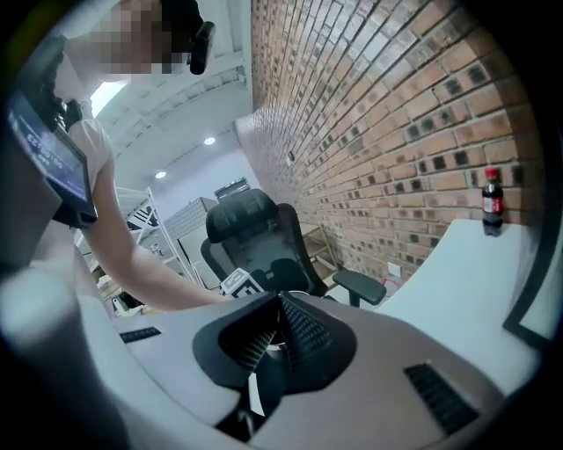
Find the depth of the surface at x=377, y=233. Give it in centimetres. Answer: 65.8 cm
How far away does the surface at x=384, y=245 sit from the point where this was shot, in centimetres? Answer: 63.3 cm
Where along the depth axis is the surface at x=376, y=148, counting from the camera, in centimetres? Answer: 43.7 cm
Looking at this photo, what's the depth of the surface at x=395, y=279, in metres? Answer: 0.613 m
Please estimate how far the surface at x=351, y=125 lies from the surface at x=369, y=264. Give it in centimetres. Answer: 90.6 cm
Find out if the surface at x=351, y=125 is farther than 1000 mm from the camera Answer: No
